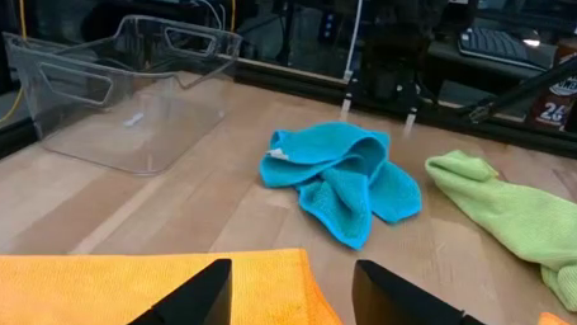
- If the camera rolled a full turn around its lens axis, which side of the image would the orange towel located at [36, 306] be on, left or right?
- Left
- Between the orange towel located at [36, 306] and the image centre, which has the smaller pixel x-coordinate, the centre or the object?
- The object
